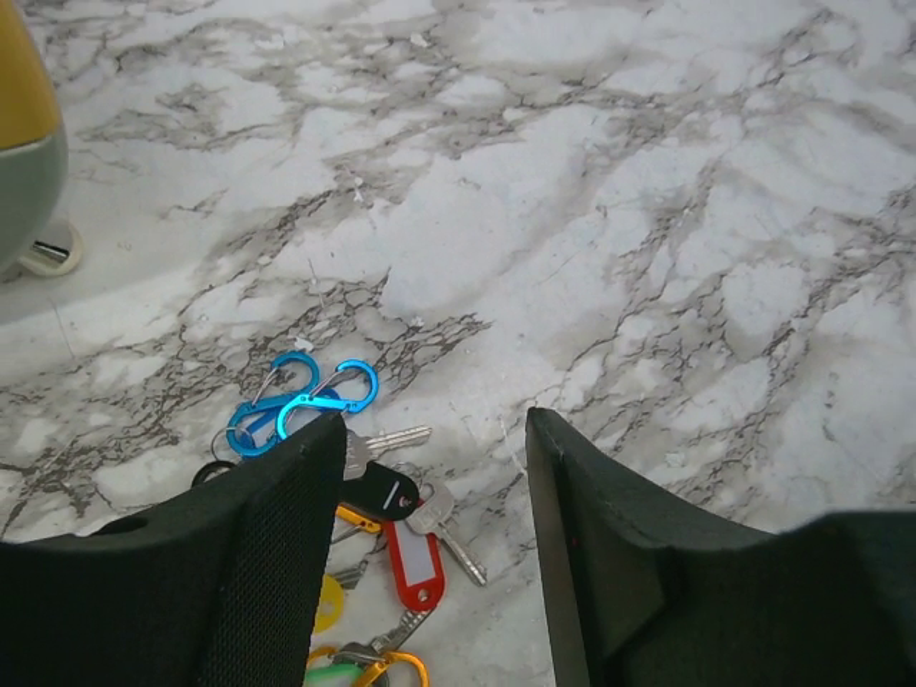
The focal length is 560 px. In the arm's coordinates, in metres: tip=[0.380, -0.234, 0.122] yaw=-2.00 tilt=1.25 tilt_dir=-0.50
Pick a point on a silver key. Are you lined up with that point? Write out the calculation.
Silver key: at (431, 518)
Spot straight below the gripper: (395, 477)
Gap right in the picture ≈ 0.017 m
Gap up in the picture ≈ -0.018 m
Picture right, in the arm's axes = (cos(yaw), sin(yaw)) = (cos(-2.00), sin(-2.00)) = (-0.416, -0.909)
Picture up, in the arm's axes = (-sin(yaw), cos(yaw)) = (0.909, -0.416)
Move = gap right × picture right + gap up × picture up = 0.017 × (-0.416, -0.909) + (-0.018) × (0.909, -0.416) = (-0.023, -0.008) m
Goal = tip + move = (0.380, -0.234) + (-0.023, -0.008) = (0.357, -0.242) m
Distance to move = √((-0.023)² + (-0.008)²) = 0.024 m
Lined up (within 0.02 m)? 0.024 ≥ 0.02, so no
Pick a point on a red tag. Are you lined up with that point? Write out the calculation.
Red tag: at (415, 551)
Spot straight below the gripper: (395, 477)
Gap right in the picture ≈ 0.010 m
Gap up in the picture ≈ -0.031 m
Picture right, in the arm's axes = (cos(yaw), sin(yaw)) = (cos(-2.00), sin(-2.00)) = (-0.416, -0.909)
Picture up, in the arm's axes = (-sin(yaw), cos(yaw)) = (0.909, -0.416)
Move = gap right × picture right + gap up × picture up = 0.010 × (-0.416, -0.909) + (-0.031) × (0.909, -0.416) = (-0.032, 0.004) m
Goal = tip + move = (0.380, -0.234) + (-0.032, 0.004) = (0.348, -0.230) m
Distance to move = √((-0.032)² + 0.004²) = 0.032 m
Lined up (within 0.02 m)? 0.032 ≥ 0.02, so no
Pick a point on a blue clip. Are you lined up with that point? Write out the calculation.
Blue clip: at (307, 400)
Spot straight below the gripper: (395, 477)
Gap right in the picture ≈ -0.040 m
Gap up in the picture ≈ 0.032 m
Picture right, in the arm's axes = (cos(yaw), sin(yaw)) = (cos(-2.00), sin(-2.00)) = (-0.416, -0.909)
Picture up, in the arm's axes = (-sin(yaw), cos(yaw)) = (0.909, -0.416)
Move = gap right × picture right + gap up × picture up = -0.040 × (-0.416, -0.909) + 0.032 × (0.909, -0.416) = (0.046, 0.023) m
Goal = tip + move = (0.380, -0.234) + (0.046, 0.023) = (0.426, -0.211) m
Distance to move = √(0.046² + 0.023²) = 0.051 m
Lined up (within 0.02 m)? 0.051 ≥ 0.02, so no
